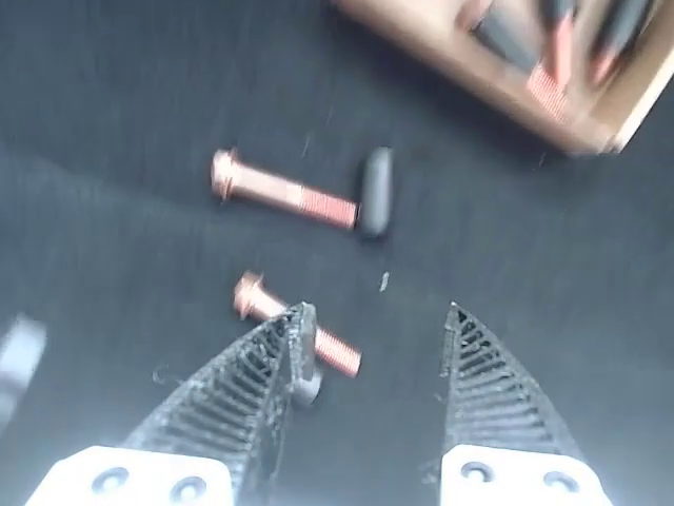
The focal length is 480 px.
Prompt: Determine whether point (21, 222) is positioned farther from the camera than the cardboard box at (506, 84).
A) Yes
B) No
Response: A

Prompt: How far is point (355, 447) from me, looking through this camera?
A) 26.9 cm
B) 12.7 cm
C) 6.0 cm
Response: A

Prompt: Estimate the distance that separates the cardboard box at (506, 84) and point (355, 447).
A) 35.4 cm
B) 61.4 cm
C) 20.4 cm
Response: C

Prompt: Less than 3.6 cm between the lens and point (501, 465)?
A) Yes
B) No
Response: B

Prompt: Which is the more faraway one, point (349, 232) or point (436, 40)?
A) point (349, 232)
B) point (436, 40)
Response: A

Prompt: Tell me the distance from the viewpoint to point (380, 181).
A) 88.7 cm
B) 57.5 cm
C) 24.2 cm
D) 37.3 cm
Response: C

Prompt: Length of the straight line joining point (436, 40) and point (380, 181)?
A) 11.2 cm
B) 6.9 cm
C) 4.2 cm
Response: B

